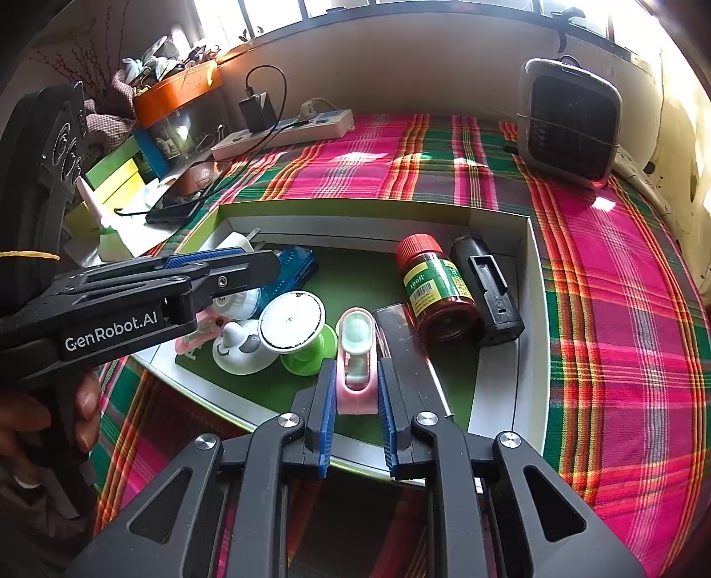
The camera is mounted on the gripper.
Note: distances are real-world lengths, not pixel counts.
What's the distance between the spot at column 426, row 215 and the spot at column 208, row 447? -> approx. 16.2 centimeters
which one is more distant the spot at column 426, row 215 or the spot at column 487, row 403 -> the spot at column 426, row 215
Report the depth value at the spot at column 519, row 198. -> approx. 20.5 centimeters
How far does the camera sit from the spot at column 208, row 447? -> approx. 6.3 centimeters
The spot at column 288, row 149 — depth? -> approx. 36.0 centimeters
hey which is further back, the spot at column 507, row 436 or the spot at column 560, row 152 -> the spot at column 560, row 152
Give the 3D distance separating the spot at column 519, row 198 and the spot at column 560, row 152. -> approx. 8.6 centimeters
